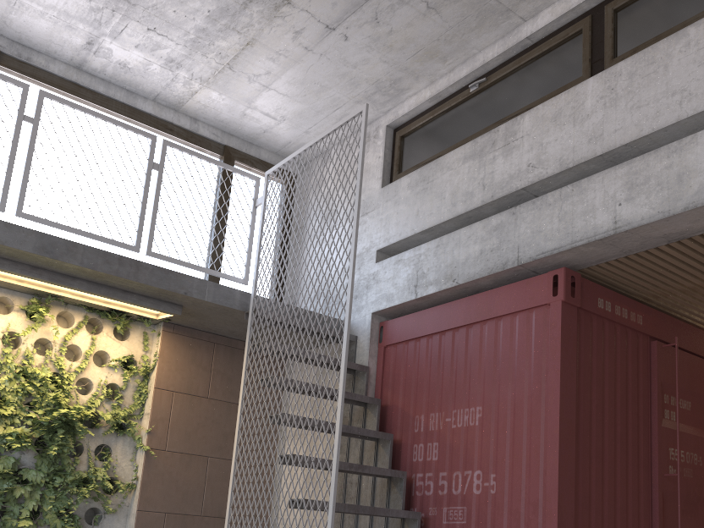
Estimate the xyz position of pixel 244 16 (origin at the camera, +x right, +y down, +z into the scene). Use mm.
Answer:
(-788, -1810, 5902)

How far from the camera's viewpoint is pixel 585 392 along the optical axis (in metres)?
4.68

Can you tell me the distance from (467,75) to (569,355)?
8.33ft

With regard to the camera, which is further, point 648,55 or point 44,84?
point 44,84

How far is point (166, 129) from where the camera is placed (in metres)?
7.09

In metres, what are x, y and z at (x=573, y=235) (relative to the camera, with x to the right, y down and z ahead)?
(1.38, -0.17, 4.66)

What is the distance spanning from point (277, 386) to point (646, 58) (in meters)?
3.13

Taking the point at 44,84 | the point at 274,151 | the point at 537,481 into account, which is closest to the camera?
the point at 537,481

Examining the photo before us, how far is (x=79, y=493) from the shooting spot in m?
5.61

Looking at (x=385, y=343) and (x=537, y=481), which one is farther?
(x=385, y=343)

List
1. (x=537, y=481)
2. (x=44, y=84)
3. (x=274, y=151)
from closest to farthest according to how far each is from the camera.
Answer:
(x=537, y=481), (x=44, y=84), (x=274, y=151)

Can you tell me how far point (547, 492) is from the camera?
432 centimetres

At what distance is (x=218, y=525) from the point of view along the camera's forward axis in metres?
6.13

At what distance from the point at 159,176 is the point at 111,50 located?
1359 millimetres

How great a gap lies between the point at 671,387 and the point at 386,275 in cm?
238

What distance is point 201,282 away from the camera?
18.9 feet

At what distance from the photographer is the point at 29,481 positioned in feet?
18.1

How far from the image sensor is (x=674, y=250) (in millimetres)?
4559

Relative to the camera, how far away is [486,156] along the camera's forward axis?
18.3 ft

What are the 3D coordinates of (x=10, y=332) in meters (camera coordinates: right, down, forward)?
(-2.63, 0.53, 5.81)

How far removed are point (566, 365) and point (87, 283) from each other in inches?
135

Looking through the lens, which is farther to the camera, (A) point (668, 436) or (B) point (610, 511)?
(A) point (668, 436)

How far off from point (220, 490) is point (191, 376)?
1015mm
